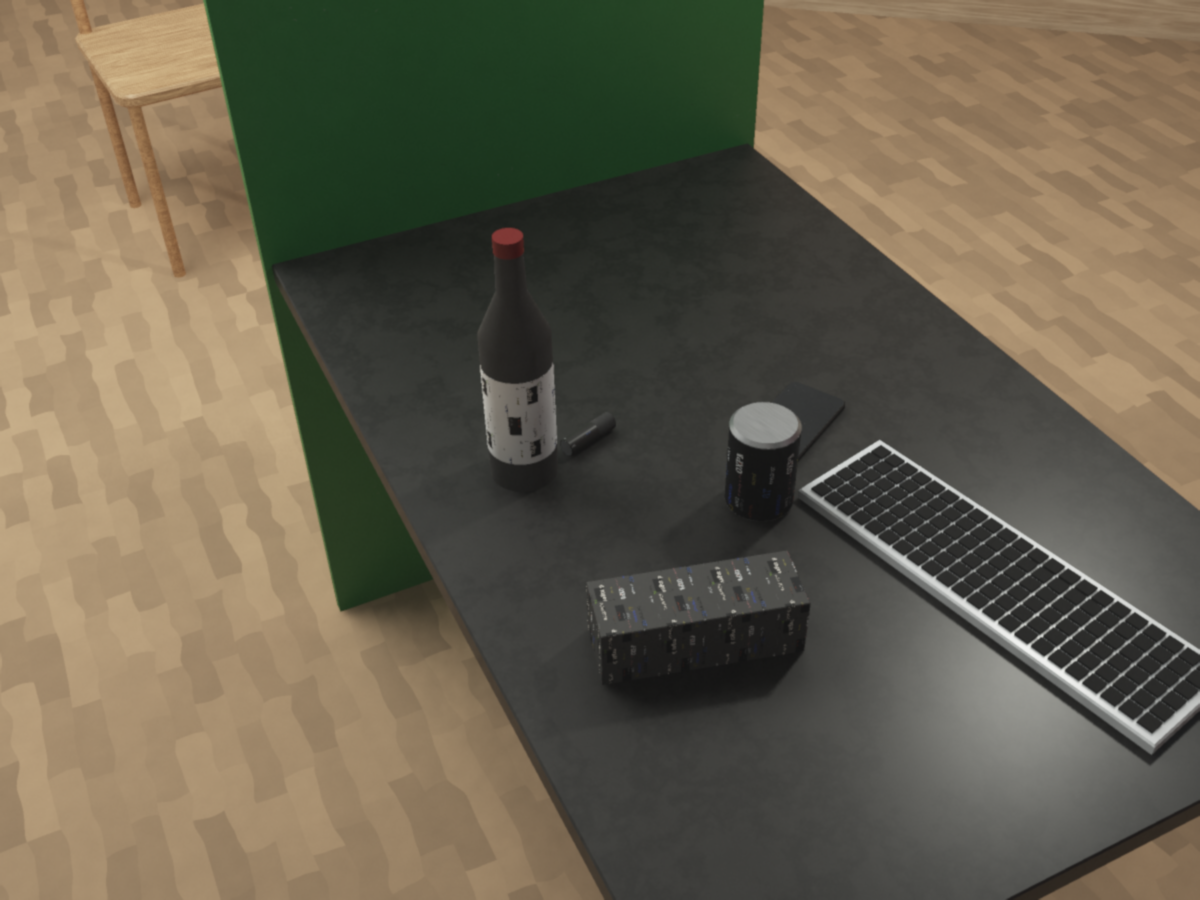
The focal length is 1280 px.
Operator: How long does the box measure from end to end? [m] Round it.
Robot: about 0.2 metres
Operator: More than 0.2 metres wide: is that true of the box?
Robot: no
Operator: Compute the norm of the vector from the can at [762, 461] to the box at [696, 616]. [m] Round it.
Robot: about 0.2 metres
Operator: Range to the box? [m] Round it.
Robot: about 1.2 metres
